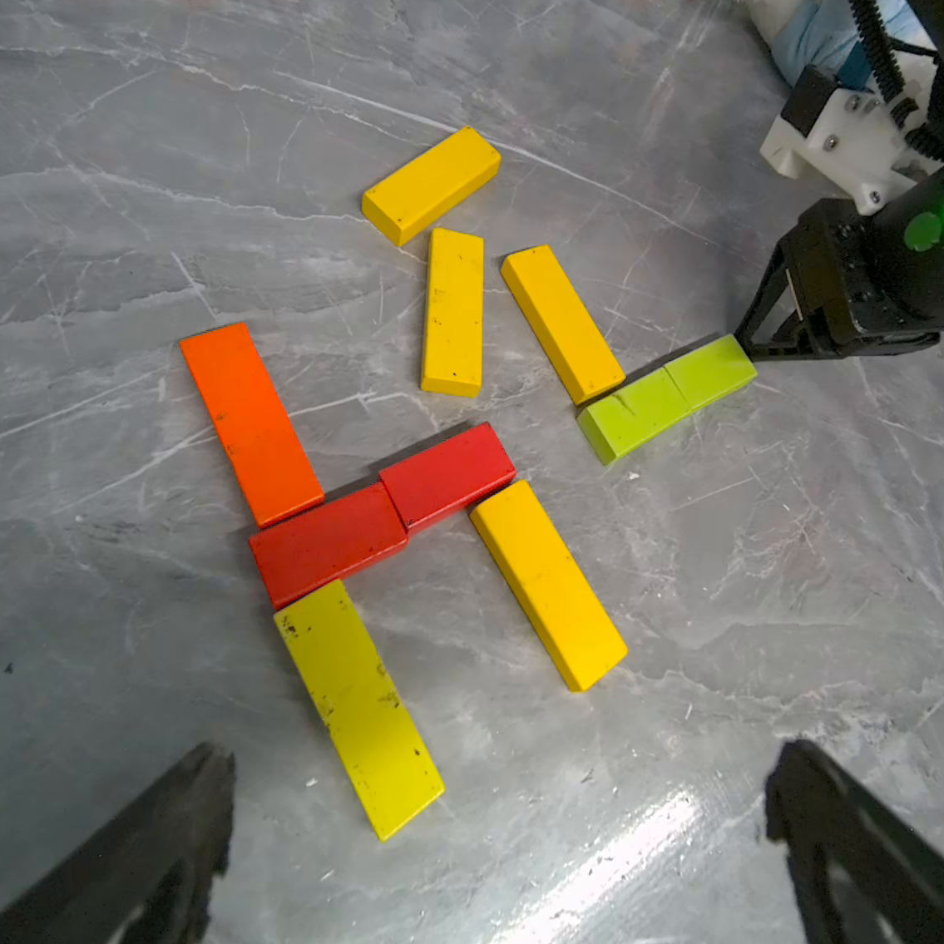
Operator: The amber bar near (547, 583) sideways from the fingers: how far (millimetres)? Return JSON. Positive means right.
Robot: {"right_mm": 15}
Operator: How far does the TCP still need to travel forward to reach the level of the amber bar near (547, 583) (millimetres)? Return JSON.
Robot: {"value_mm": 142}
